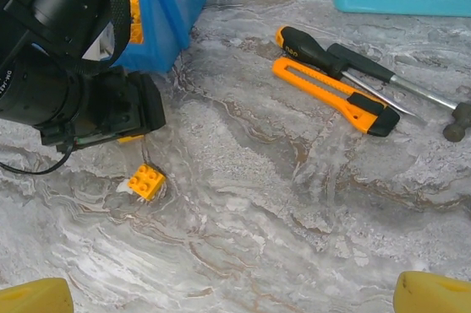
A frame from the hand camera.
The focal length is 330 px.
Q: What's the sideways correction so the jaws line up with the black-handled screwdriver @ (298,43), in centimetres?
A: Estimate: 8.0 cm right.
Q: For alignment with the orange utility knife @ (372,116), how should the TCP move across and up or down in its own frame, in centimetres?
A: Go 14.4 cm right and 2.4 cm down.
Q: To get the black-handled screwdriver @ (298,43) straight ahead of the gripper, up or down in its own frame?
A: It's up in the gripper's frame.
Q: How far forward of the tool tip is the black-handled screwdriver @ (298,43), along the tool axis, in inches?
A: About 13.0 in.
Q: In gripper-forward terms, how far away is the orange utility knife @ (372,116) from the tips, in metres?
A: Roughly 0.250 m.
